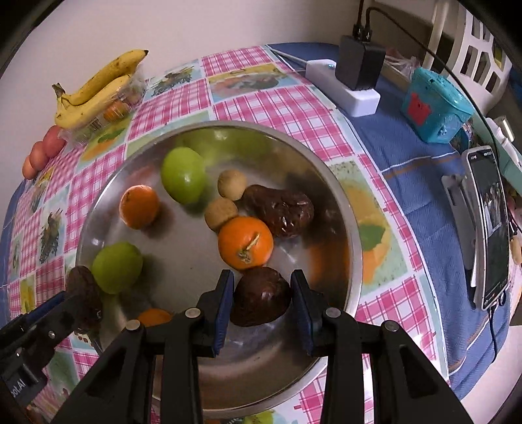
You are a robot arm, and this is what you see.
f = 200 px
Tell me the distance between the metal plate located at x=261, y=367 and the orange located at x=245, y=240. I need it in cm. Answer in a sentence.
The metal plate located at x=261, y=367 and the orange located at x=245, y=240 sit about 8.8 centimetres from each other.
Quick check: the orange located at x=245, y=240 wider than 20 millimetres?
Yes.
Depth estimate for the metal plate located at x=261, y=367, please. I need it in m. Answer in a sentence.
Looking through the camera, the metal plate located at x=261, y=367 is about 0.110 metres away.
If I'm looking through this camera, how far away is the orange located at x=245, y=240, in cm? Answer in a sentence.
The estimated depth of the orange located at x=245, y=240 from the camera is 11.8 centimetres.
